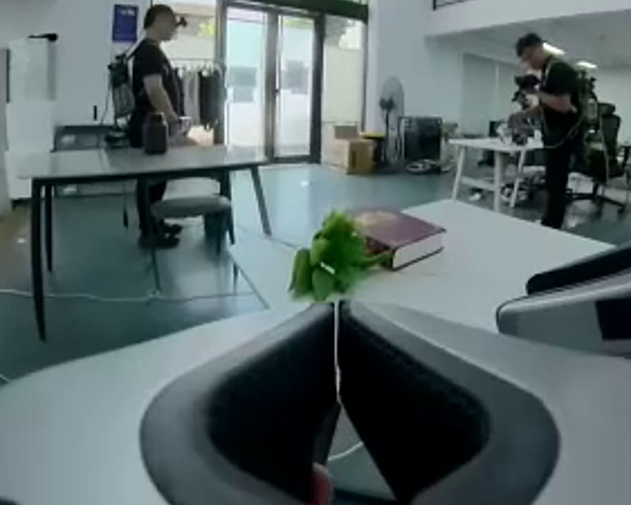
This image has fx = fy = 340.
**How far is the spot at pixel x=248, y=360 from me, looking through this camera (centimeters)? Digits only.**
8.3

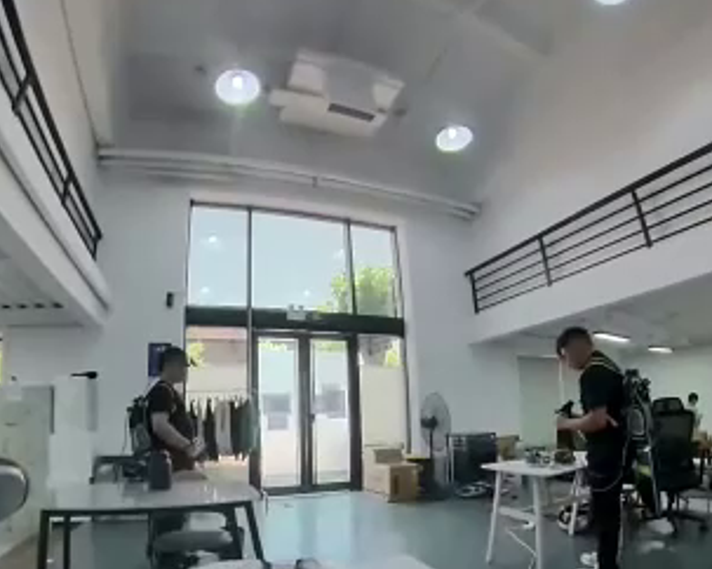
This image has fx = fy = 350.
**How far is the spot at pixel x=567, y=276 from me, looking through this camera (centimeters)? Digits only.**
461.6

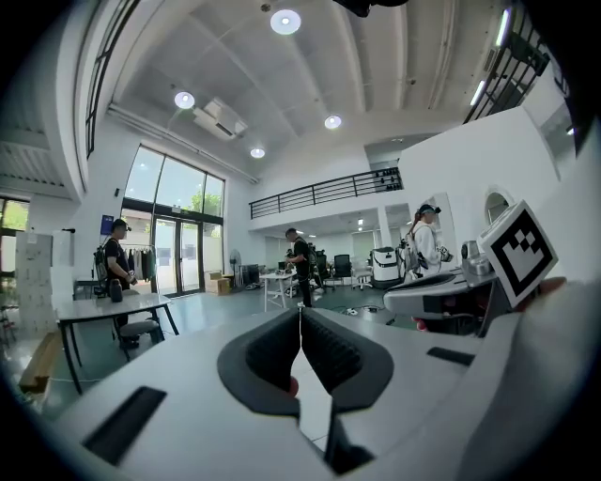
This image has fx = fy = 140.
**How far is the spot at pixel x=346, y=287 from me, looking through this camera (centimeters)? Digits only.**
392.8

